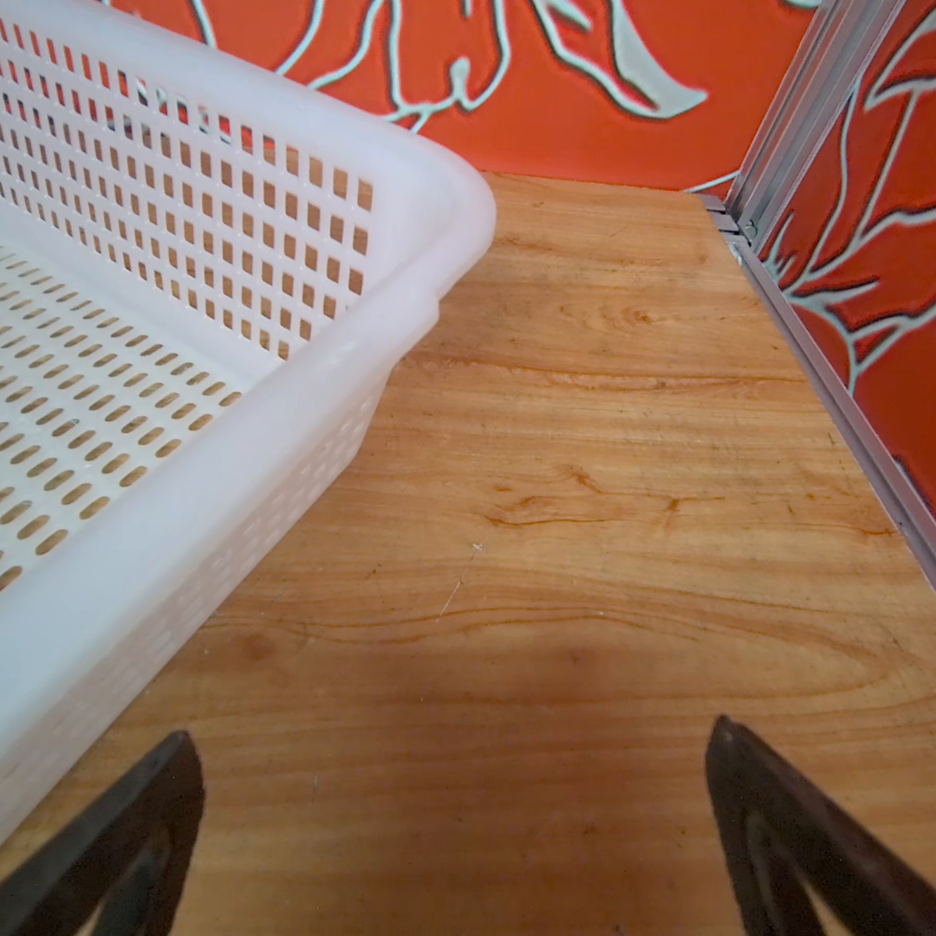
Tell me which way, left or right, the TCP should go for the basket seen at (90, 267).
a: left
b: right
a
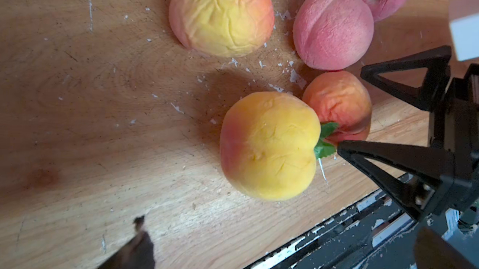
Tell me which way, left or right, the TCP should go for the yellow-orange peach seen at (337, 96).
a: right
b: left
a
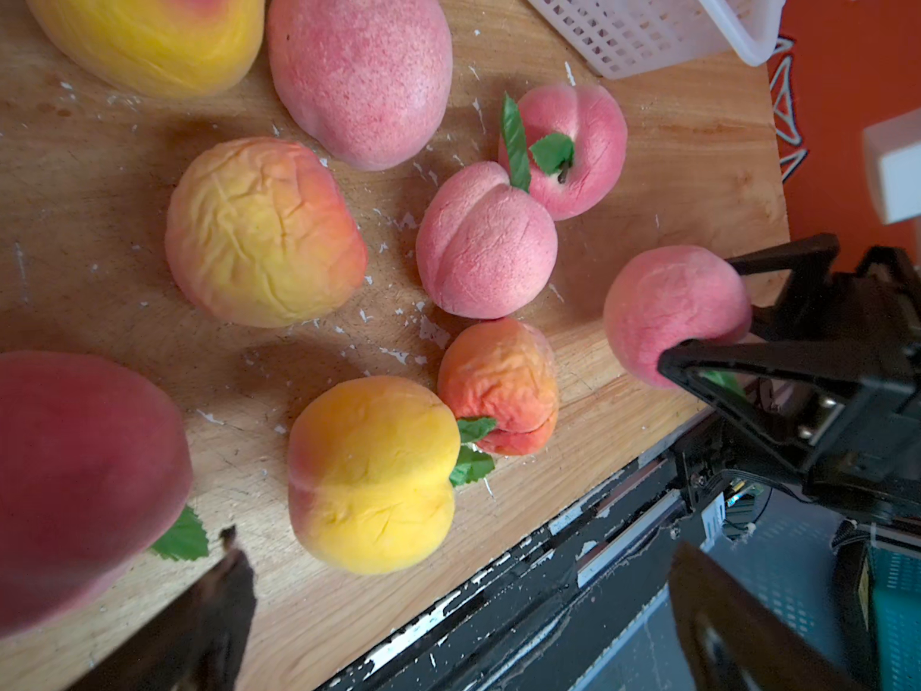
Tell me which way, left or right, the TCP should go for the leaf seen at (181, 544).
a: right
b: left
b
